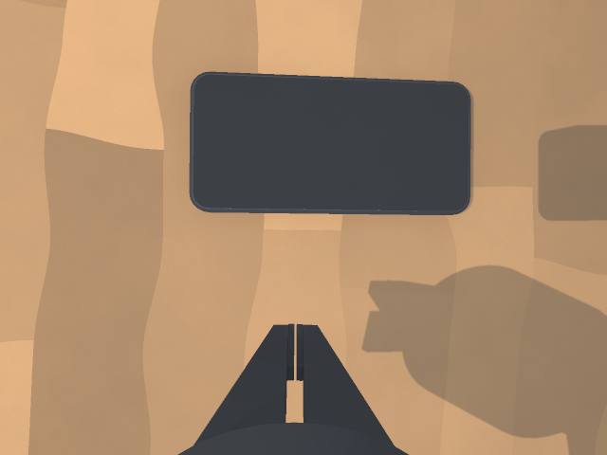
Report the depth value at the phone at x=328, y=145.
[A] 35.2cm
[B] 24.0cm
B
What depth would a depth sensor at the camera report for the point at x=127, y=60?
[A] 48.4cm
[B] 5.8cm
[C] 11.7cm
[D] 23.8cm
D
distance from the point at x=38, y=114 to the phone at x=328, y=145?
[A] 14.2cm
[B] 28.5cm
A
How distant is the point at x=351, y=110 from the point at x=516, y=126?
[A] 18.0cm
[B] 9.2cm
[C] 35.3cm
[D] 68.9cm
B
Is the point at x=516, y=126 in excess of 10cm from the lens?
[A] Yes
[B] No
A
